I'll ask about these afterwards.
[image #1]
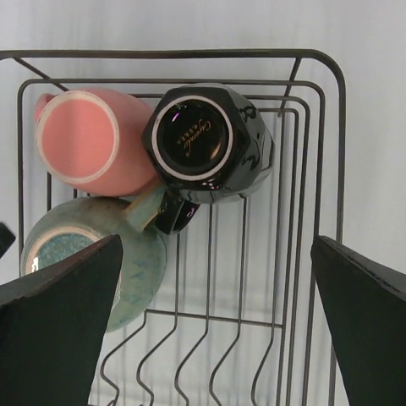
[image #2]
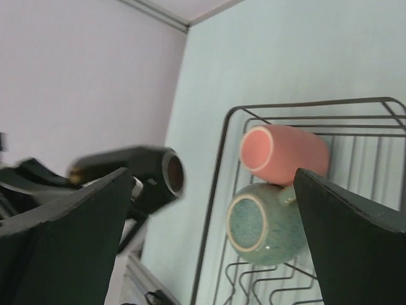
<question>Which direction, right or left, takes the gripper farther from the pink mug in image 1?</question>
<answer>Right.</answer>
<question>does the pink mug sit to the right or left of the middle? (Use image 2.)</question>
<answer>Right.</answer>
